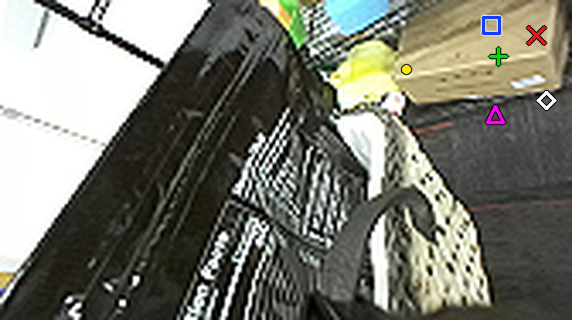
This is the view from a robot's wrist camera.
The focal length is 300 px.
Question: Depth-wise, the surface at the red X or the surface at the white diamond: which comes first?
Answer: The surface at the red X

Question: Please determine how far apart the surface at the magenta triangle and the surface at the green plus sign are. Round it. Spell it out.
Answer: Fourteen inches

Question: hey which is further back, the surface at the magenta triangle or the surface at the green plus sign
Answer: The surface at the magenta triangle

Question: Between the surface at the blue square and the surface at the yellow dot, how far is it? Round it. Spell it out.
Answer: Six inches

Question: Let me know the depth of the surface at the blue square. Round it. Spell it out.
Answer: Twenty inches

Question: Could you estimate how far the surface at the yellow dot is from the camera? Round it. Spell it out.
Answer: Twenty-four inches

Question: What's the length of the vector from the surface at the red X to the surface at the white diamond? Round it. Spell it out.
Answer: Fourteen inches

